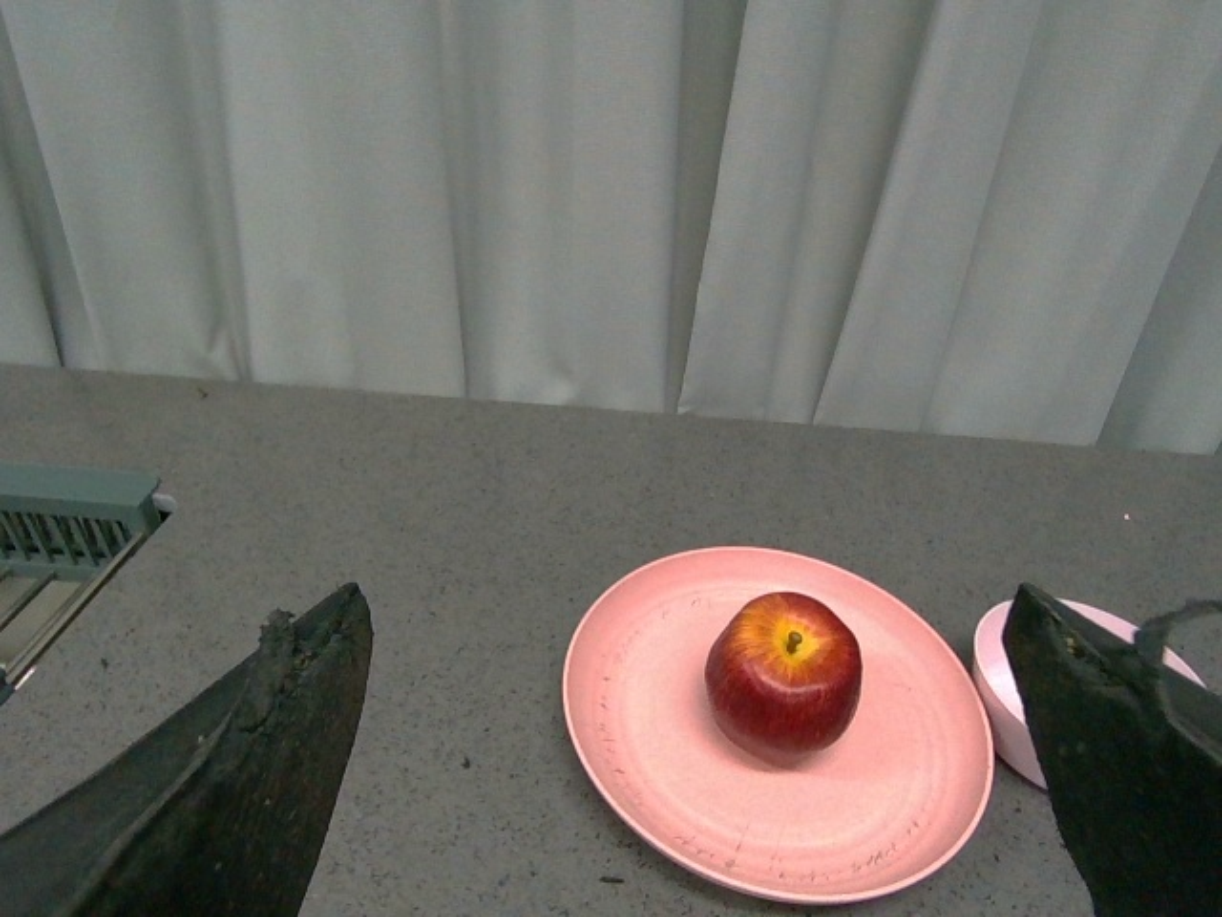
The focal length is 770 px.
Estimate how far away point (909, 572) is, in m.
0.550
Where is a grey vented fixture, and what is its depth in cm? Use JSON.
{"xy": [73, 524], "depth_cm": 58.9}
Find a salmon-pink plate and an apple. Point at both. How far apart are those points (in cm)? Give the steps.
Salmon-pink plate: at (854, 822), depth ≈ 37.6 cm
Apple: at (783, 669), depth ≈ 37.1 cm
Gap in the image plane ≈ 8.6 cm
Depth gap = 37.6 − 37.1 = 0.5 cm
Straight-line distance = √(gap in the image plane² + depth gap²) = √(8.6² + 0.5²) = 8.6 cm
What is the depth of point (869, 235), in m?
0.624
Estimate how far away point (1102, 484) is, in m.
0.663
